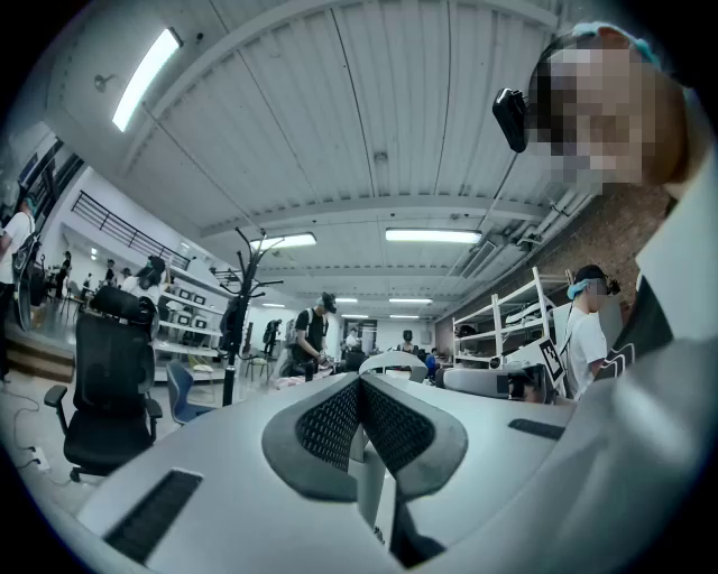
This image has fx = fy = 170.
### Which has the larger depth value, pixel <264, 173> or pixel <227, 351>?
pixel <264, 173>

### Where along the depth axis is pixel <346, 261>, counting from the camera in cm? Number only.
354

### Tell me how far it is between pixel <352, 192> and pixel <227, 351>. Answer in cm. Number only.
197

### What is the direct line distance between pixel <264, 173> and pixel <488, 174> in cm? Number only.
247

### From this vantage point, how far off is pixel <425, 292> in cm? Number only.
461

